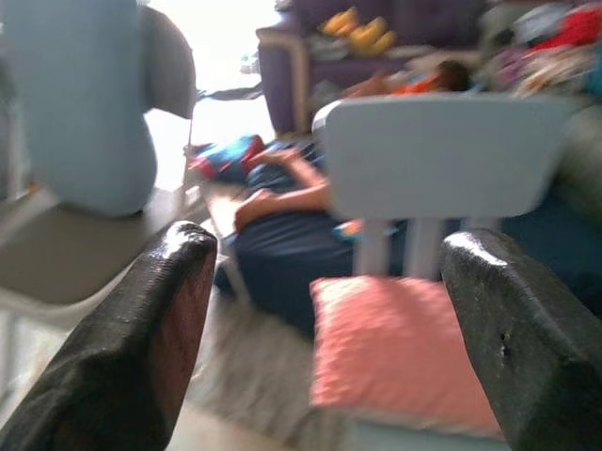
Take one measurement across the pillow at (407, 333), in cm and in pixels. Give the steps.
Physical span ~ 21.8 cm
Opposite edges: (401, 424), (411, 279)
Span in the image = sqrt((411 - 401)**2 + (424 - 279)**2) = 145 px
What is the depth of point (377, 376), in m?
0.50
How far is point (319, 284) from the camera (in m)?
0.66
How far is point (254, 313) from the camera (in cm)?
102.1
